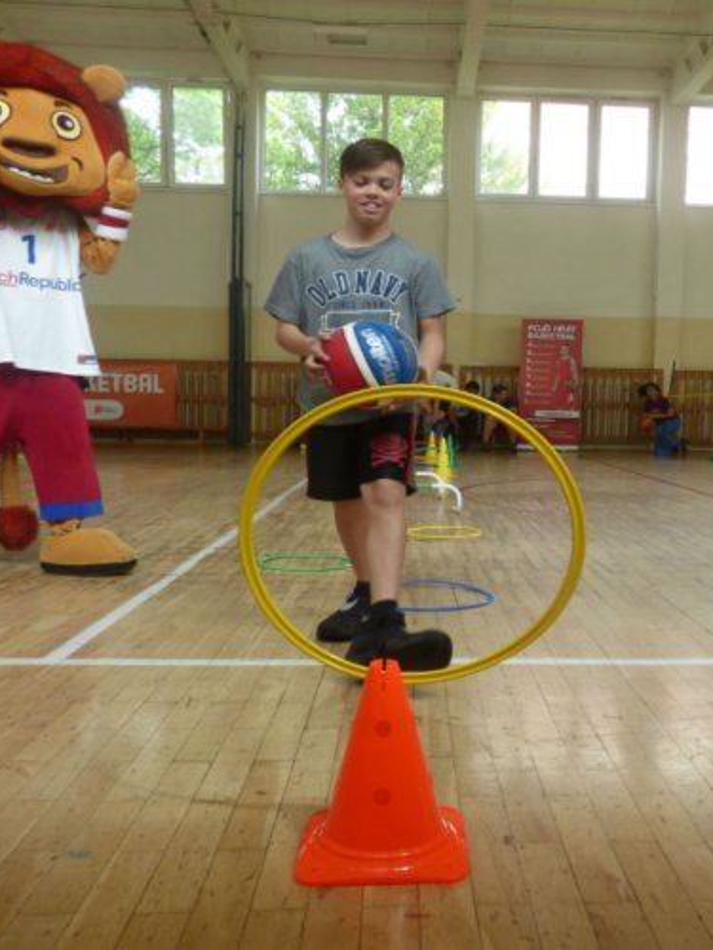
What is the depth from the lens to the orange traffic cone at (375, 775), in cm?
171.1
